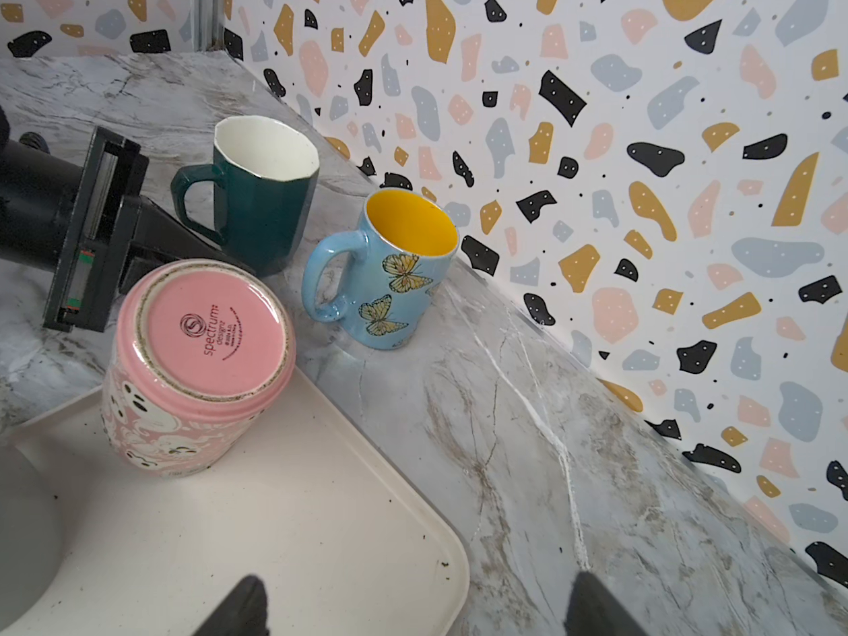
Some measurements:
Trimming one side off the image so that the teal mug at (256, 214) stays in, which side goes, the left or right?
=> right
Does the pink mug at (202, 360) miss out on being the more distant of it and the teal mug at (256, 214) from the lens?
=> yes
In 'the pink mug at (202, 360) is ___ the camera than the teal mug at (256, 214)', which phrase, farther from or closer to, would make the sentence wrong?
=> farther from
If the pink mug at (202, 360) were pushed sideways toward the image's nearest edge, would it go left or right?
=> left
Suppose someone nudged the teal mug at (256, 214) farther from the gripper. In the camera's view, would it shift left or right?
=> left
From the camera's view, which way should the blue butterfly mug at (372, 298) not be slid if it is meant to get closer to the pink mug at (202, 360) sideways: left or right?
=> right
